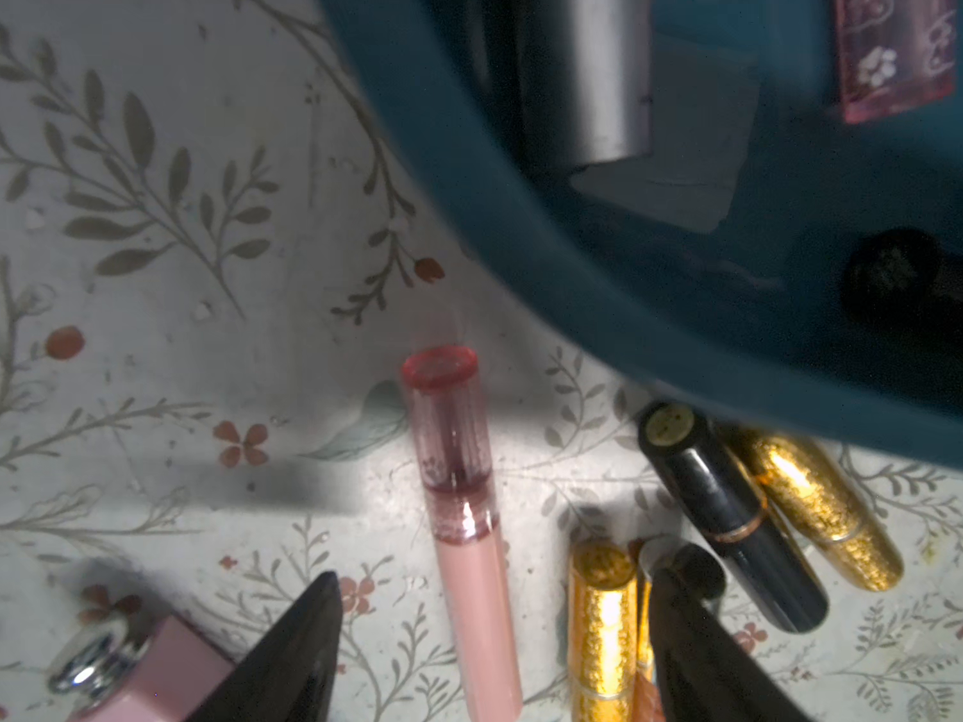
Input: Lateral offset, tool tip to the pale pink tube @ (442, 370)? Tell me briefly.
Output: Around 0.011 m to the left.
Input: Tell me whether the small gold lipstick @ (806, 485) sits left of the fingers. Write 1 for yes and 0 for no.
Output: 0
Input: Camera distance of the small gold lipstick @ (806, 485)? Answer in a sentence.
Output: I'd estimate 0.110 m.
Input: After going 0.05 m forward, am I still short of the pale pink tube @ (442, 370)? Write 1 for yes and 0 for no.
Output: 0
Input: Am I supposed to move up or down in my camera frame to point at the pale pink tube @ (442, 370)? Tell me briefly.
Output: Looks like up.
